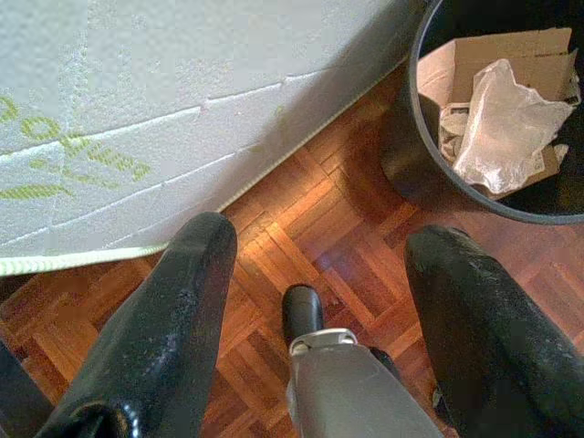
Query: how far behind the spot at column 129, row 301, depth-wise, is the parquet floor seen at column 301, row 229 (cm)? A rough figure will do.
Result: approximately 59 centimetres
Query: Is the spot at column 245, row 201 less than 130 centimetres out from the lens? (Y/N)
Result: Y
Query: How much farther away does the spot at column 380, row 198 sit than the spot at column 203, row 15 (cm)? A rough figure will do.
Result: approximately 46 centimetres
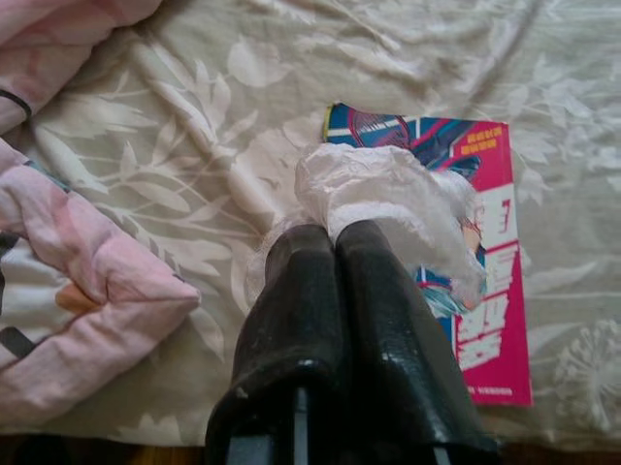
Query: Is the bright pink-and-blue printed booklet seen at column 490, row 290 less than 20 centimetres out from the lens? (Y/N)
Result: N
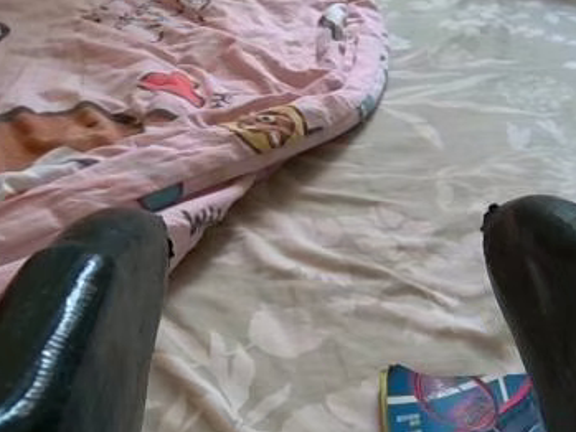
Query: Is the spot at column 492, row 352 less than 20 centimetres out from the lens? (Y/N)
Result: N
